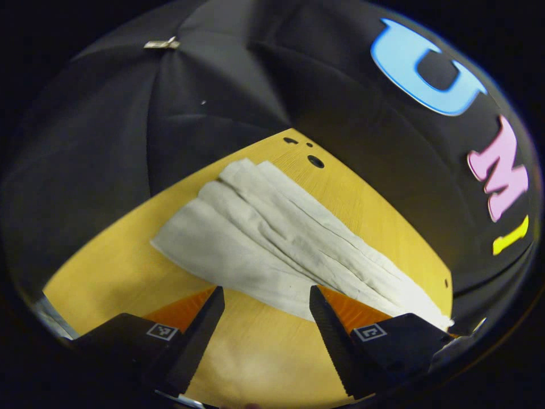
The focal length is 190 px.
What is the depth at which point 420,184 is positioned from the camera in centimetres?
41.0

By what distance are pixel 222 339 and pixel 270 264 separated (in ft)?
0.376

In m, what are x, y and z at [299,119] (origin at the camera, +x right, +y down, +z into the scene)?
(0.094, -0.331, 0.557)

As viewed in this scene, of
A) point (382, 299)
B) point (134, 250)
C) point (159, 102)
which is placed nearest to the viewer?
point (134, 250)

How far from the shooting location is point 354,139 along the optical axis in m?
0.486

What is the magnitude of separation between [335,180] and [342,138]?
18.0cm

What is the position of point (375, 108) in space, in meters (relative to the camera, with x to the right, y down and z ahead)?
(0.272, -0.286, 0.359)

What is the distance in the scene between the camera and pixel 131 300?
0.347 ft

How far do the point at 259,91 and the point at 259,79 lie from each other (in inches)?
1.93

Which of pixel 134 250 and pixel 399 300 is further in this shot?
pixel 399 300

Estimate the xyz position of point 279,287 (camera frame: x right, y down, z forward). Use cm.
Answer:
(0.9, 10.9, 19.1)

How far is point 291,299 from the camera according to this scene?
0.606 ft

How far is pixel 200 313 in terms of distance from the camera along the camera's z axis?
85mm

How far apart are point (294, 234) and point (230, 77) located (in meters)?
0.540

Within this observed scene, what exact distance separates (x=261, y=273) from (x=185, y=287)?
8.7cm

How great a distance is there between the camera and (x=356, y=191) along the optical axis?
1.596 ft

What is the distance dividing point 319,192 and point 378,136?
273mm

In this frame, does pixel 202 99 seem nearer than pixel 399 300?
No

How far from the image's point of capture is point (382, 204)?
525 mm

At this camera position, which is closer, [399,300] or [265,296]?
[265,296]

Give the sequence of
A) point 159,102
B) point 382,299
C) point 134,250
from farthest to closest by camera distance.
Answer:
point 159,102
point 382,299
point 134,250

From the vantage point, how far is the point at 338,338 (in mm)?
65

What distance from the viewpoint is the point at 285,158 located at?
0.430 metres
